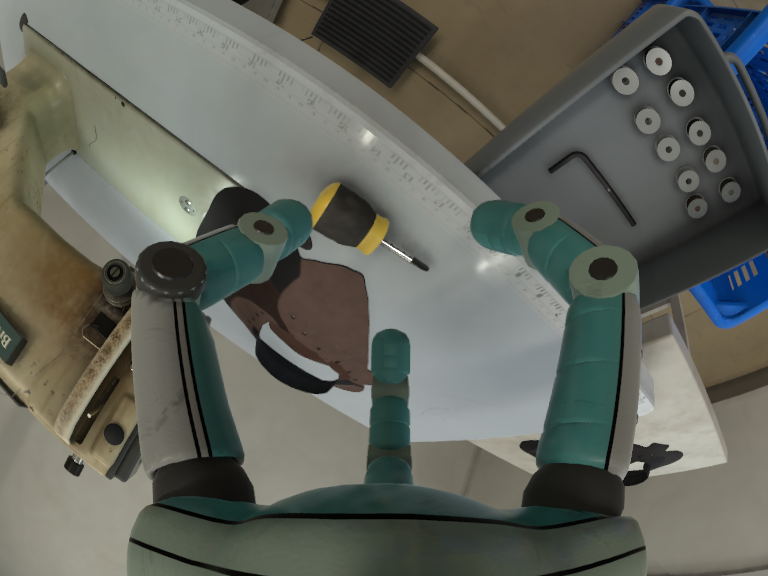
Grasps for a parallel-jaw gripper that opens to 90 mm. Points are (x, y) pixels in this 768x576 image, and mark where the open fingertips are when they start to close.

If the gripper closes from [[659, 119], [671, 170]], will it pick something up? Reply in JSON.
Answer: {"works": false, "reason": "blocked"}

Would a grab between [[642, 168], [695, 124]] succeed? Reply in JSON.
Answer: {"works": false, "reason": "blocked"}

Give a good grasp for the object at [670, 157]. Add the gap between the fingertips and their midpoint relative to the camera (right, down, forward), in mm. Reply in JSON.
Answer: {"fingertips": [[660, 168], [674, 121]], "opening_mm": 45, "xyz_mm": [226, -113, 193]}

